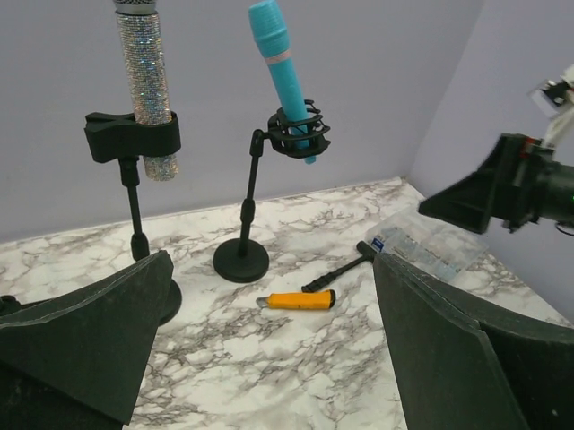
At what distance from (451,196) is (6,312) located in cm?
58.1

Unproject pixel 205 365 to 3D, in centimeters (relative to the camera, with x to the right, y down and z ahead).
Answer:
(-12.6, 21.9, 52.5)

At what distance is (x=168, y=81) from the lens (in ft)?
1.979

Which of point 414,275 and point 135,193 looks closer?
point 414,275

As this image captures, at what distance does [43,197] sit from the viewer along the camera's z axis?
2.060ft

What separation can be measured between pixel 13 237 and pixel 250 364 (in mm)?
505

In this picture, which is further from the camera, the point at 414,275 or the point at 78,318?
the point at 414,275

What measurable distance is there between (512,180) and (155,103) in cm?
38.3

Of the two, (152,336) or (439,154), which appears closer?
(152,336)

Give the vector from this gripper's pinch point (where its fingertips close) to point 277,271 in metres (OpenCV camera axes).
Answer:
(-0.017, 0.085, 0.543)

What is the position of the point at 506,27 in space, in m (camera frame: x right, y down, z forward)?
(0.481, -0.427, 0.771)

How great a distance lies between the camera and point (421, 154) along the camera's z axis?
103.9 centimetres

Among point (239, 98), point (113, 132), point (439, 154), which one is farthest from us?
point (439, 154)

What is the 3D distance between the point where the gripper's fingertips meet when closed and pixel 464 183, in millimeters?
296

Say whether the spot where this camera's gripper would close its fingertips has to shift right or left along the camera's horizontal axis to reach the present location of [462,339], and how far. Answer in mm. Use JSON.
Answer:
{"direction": "right", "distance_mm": 44}

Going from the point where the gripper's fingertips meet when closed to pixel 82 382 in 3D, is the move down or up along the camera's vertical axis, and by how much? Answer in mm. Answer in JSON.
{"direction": "down", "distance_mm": 21}

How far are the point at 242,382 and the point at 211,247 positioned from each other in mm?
284

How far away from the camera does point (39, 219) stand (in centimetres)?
64.9

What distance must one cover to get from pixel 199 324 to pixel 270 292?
0.461 feet

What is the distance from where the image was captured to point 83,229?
69.0 centimetres

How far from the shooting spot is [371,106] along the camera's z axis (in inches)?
33.42

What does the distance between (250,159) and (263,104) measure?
0.130 meters

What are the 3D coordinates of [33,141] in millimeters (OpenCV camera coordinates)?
(-416, -126, 565)

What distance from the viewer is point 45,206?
64.0cm

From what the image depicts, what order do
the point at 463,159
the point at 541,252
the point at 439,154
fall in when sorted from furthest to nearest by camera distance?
the point at 439,154 → the point at 463,159 → the point at 541,252

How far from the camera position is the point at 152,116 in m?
0.389

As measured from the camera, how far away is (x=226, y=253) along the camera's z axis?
683 mm
